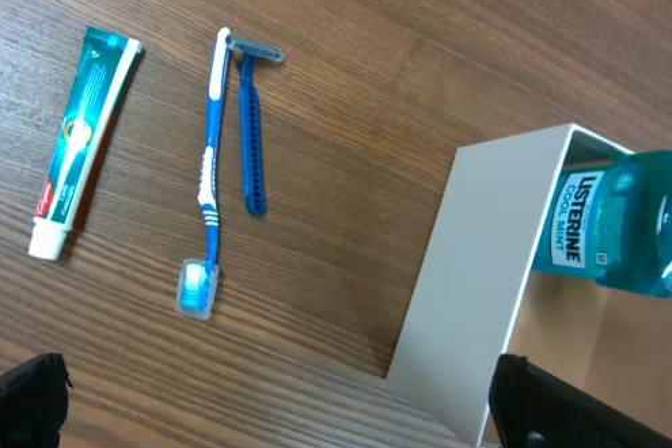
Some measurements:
### How far away from the fingertips is the blue-green bottle?
[1] 10 cm [2] 22 cm [3] 5 cm
[2]

### How much space is there between your fingertips and the toothbrush at pixel (201, 272)?
[1] 67 cm [2] 19 cm [3] 125 cm [4] 36 cm
[2]

